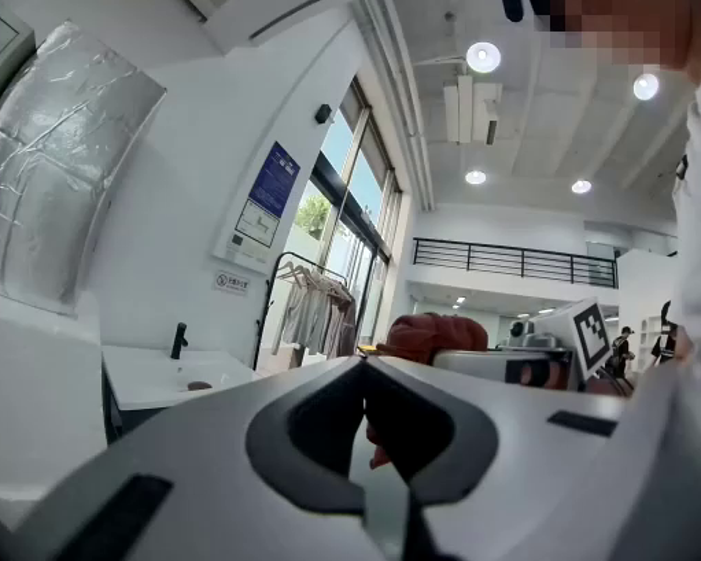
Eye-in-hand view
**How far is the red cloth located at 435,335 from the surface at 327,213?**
258.3 cm or so.

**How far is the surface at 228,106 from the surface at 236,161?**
33.4 cm or so.

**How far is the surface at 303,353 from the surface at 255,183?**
185.8 cm or so.

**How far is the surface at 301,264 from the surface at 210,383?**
103.3 cm or so.

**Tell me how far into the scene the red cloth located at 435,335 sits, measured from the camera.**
16.2 cm, roughly.

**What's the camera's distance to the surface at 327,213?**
Its depth is about 255.1 cm.

